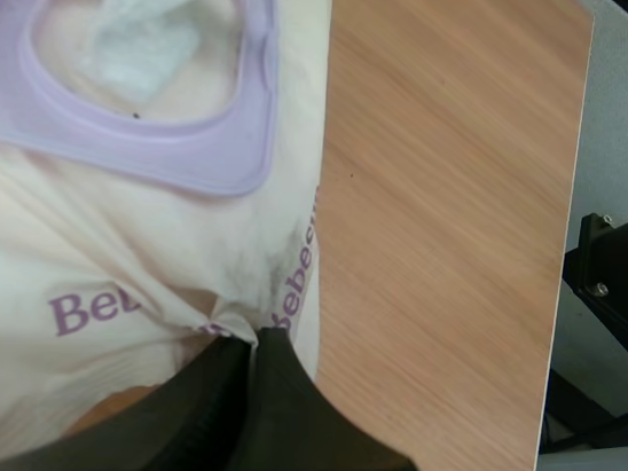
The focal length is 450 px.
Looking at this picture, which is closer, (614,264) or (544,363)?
(544,363)

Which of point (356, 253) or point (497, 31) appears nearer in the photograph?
point (356, 253)

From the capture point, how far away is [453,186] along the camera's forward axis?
27.2cm

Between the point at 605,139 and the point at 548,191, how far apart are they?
528mm

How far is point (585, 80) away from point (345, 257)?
39.4cm

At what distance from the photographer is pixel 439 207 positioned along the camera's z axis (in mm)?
257

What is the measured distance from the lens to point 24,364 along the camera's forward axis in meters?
0.121

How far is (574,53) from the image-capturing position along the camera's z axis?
0.477m

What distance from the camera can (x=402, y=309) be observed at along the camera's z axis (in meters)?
0.212

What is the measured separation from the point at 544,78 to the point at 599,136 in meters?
0.408

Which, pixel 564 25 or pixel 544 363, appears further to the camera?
pixel 564 25

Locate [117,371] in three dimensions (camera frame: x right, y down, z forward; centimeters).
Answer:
(-5.8, 4.0, 12.9)

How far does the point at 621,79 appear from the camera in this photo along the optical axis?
0.661 m

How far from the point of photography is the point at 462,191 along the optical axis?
273mm

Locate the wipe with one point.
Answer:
(138,24)

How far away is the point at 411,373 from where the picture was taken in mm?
198

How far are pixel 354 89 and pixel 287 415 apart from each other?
0.237 meters

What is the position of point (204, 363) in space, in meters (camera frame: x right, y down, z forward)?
(-0.024, 0.028, 0.097)
